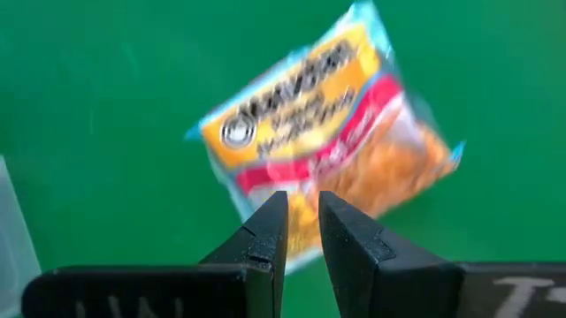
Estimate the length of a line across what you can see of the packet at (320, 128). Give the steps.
Physical span ≈ 11.1 cm
Opposite edges: (277, 65), (378, 215)
Span in the image = √((378 − 277)² + (215 − 65)²) = 181 px
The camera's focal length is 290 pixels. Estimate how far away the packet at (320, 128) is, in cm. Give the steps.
Depth = focal length × physical span ÷ span in the image = 290 × 11.1 ÷ 181 = 17.8 cm
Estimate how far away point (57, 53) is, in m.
0.257
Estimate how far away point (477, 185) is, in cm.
18.4
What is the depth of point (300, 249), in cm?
17.8
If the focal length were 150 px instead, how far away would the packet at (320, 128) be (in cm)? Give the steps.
Depth = focal length × physical span ÷ span in the image = 150 × 11.1 ÷ 181 = 9.2 cm
